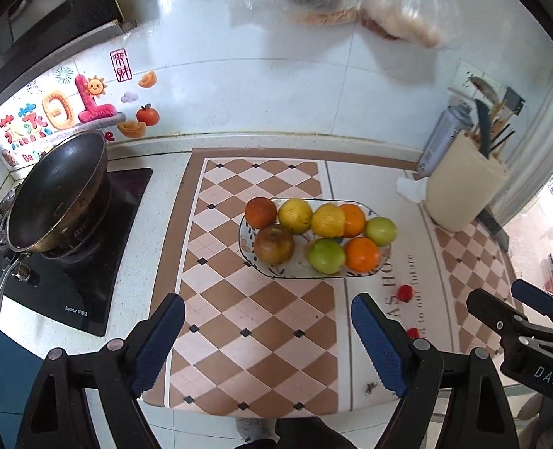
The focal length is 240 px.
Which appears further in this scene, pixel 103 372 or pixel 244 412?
pixel 244 412

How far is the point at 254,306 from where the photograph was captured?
362 millimetres

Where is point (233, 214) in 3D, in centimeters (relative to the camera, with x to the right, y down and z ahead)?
(-8.3, -1.9, 45.6)

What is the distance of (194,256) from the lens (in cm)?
40.3

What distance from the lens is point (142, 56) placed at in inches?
13.09

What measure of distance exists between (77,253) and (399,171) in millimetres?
789

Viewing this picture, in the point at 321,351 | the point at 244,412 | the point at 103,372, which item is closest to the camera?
the point at 103,372

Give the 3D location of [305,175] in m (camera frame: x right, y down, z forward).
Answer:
(0.065, -0.110, 0.522)

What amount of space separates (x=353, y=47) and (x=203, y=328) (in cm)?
57.3

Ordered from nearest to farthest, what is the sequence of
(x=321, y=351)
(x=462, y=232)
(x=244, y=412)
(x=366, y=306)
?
(x=366, y=306) < (x=244, y=412) < (x=321, y=351) < (x=462, y=232)

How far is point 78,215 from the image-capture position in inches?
11.62

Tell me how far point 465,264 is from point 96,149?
84.5 centimetres

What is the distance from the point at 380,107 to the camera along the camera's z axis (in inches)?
18.24

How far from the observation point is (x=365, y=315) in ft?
0.31

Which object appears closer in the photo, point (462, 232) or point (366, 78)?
point (366, 78)

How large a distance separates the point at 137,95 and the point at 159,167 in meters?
0.19

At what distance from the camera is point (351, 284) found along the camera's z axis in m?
0.39

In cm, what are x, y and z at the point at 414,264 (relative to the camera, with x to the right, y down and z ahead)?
(27.7, 7.9, 41.4)

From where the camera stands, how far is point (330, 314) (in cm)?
36.0

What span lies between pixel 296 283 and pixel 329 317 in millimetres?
80

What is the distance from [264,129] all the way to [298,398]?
0.55 metres

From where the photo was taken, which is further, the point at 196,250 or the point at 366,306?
the point at 196,250

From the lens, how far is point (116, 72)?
1.134ft
